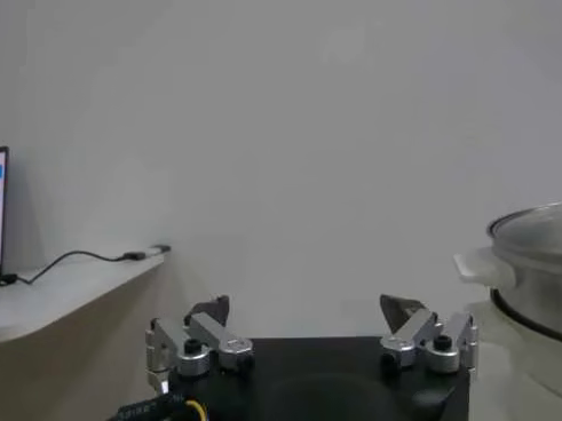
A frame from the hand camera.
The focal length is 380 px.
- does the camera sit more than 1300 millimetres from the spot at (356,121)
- No.
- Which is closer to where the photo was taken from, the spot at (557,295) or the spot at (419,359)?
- The spot at (419,359).
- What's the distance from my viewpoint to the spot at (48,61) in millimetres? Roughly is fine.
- 719 millimetres.
